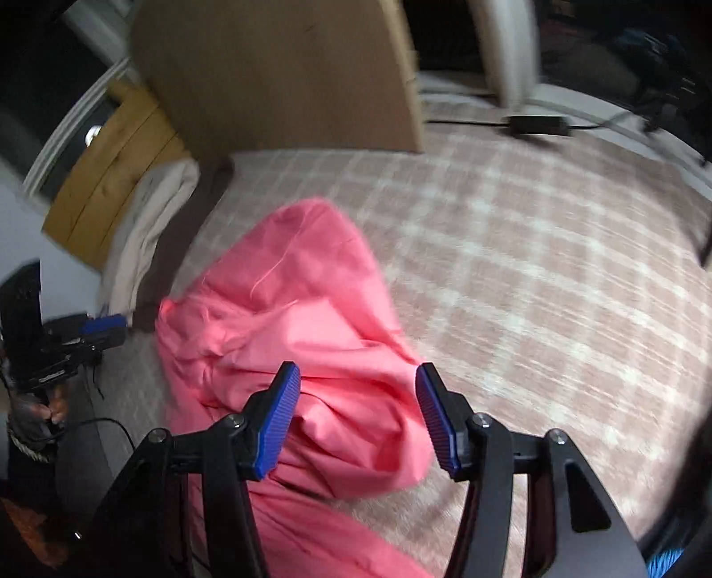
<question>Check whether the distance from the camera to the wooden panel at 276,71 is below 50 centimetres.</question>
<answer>Yes</answer>
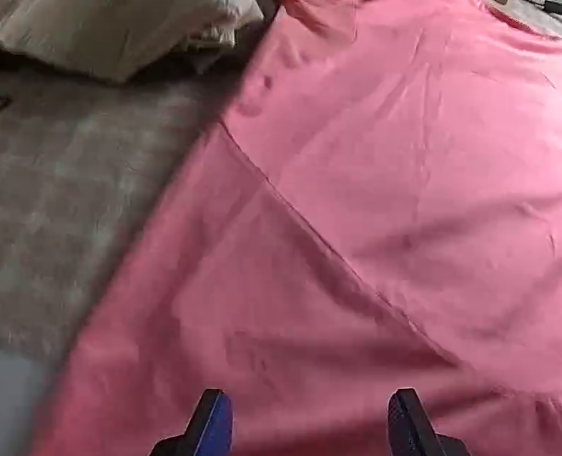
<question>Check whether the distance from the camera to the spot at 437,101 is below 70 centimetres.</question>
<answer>Yes</answer>
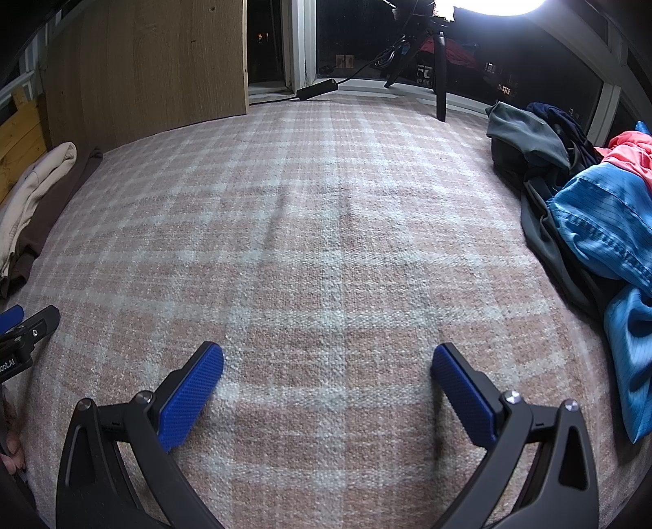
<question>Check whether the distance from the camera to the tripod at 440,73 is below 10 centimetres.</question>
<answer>No</answer>
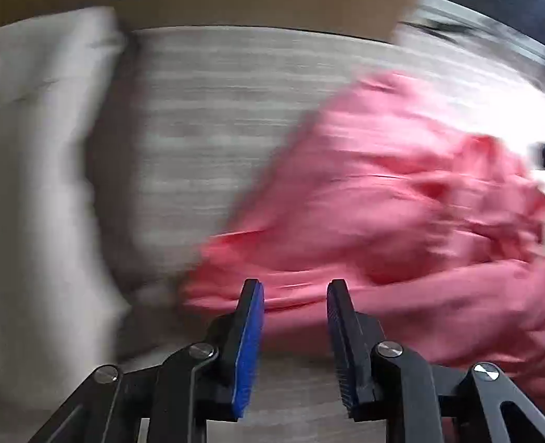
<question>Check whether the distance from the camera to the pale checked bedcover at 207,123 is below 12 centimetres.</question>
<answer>No</answer>
